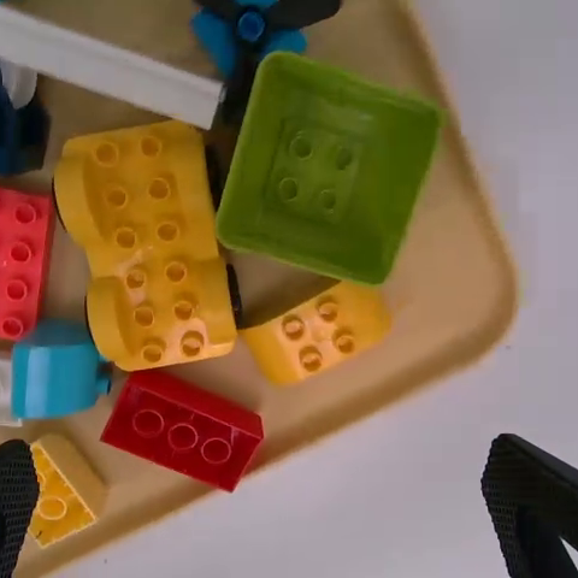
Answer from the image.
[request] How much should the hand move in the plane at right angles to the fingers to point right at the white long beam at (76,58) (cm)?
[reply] left: 5.8; up: 7.5
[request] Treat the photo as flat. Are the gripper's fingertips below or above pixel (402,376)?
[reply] below
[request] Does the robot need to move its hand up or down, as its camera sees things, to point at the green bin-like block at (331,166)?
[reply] up
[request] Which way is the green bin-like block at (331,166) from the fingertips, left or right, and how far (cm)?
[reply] right: 2.7
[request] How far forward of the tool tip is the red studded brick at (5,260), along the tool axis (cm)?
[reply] 11.0
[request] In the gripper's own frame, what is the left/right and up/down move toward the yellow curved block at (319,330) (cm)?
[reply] right: 2.5; down: 3.0
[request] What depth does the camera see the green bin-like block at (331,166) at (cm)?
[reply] 17.9
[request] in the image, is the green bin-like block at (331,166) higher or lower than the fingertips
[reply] higher
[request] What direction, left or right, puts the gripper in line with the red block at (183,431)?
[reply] left
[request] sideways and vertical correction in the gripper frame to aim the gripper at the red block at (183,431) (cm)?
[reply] left: 3.4; down: 7.3
